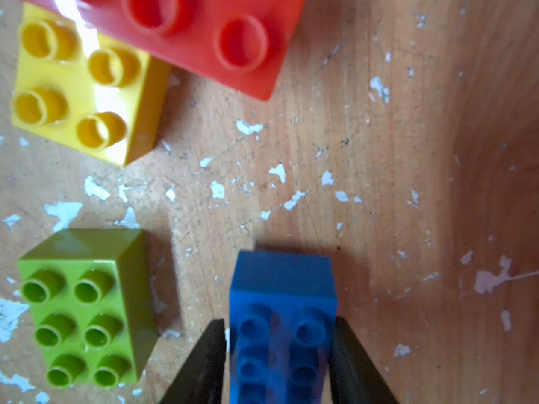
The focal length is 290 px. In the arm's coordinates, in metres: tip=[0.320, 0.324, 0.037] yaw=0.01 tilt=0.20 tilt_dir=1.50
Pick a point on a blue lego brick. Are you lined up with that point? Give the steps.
Blue lego brick: at (281, 321)
Where the gripper would land: (279, 336)
Gap right in the picture ≈ 0.000 m
Gap up in the picture ≈ 0.011 m
Picture right, in the arm's axes = (cos(yaw), sin(yaw)) = (cos(0.01), sin(0.01)) = (1.000, 0.010)
Picture up, in the arm's axes = (-sin(yaw), cos(yaw)) = (-0.010, 1.000)
Move = gap right * picture right + gap up * picture up = 0.000 * (1.000, 0.010) + 0.011 * (-0.010, 1.000) = (0.000, 0.011) m
New position = tip + move = (0.320, 0.324) + (0.000, 0.011) = (0.320, 0.335) m
Length of the move = sqrt(0.000^2 + 0.011^2) = 0.011 m
Lined up (within 0.02 m)? 0.011 < 0.02, so yes
